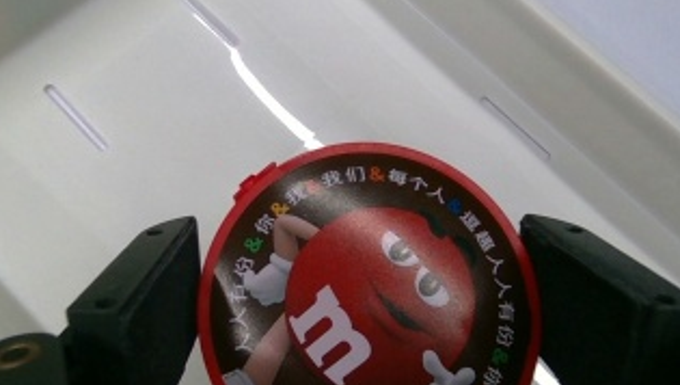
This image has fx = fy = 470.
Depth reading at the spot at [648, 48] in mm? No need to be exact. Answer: The depth is 213mm.
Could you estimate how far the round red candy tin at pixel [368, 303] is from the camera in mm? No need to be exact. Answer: Approximately 74mm.
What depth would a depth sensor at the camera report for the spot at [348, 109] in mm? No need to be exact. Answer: The camera is 182mm from the spot at [348, 109].
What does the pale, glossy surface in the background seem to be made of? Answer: White plastic, it seems
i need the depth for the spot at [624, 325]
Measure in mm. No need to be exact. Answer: 66mm from the camera.
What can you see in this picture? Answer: A round red M&M's container with a red cartoon candy character on its lid sits between two black gripper fingers, over a shiny white tray-like surface.
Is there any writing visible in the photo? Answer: Yes, there is.
